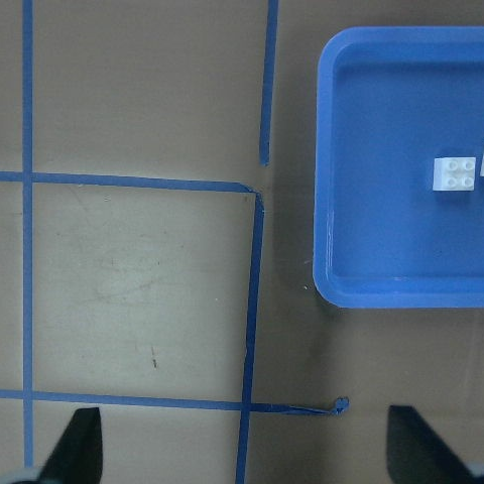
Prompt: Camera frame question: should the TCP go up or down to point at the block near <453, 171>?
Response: up

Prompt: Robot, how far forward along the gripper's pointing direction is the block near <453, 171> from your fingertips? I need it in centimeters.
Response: 30.2

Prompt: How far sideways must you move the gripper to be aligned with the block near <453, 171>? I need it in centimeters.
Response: right: 22.3

